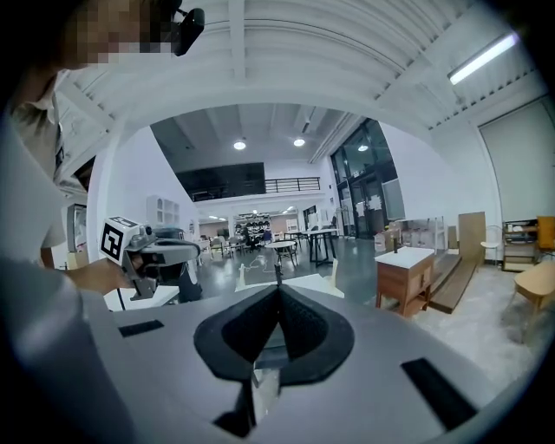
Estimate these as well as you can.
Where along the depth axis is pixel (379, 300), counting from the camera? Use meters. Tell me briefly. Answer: 1.13 meters.
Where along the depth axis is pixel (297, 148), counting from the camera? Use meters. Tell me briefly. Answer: 7.31 meters.
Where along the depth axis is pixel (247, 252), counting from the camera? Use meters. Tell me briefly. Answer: 5.52 meters.
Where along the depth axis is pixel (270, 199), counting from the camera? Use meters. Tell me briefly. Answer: 6.88 meters.
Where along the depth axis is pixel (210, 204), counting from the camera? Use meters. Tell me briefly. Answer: 6.33 meters.
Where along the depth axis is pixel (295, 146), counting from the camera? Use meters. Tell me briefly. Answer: 7.26 meters.
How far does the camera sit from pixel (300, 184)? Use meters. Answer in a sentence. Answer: I'd estimate 7.48 meters.
